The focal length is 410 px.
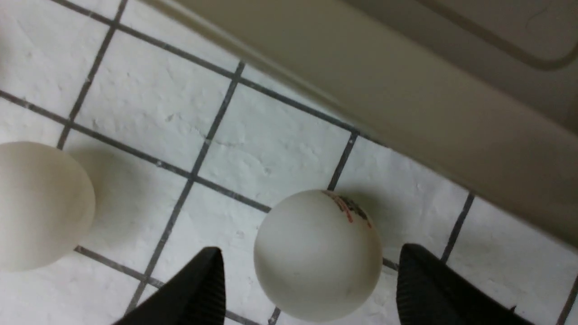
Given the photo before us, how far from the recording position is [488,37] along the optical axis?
5.79 inches

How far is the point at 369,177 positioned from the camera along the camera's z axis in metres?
0.15

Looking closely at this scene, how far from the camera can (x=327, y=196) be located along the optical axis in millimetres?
123

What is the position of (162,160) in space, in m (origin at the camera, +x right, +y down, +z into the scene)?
(-0.048, -0.003, 0.147)

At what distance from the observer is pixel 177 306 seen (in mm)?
84

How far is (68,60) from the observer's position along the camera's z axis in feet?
0.48

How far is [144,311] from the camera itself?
82 mm

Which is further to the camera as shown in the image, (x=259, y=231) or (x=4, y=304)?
(x=4, y=304)

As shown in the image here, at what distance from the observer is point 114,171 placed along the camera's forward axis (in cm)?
14.6

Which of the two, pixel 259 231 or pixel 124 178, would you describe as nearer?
pixel 259 231

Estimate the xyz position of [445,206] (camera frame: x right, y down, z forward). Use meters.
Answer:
(0.053, 0.013, 0.148)

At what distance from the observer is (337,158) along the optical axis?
0.484 feet

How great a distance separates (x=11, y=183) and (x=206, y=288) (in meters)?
0.06

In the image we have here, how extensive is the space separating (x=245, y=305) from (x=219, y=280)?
41mm

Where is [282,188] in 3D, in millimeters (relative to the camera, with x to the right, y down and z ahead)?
(-6, 7, 147)

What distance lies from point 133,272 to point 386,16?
127 mm

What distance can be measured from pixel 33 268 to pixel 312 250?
3.38 inches

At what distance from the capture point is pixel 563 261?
149 mm
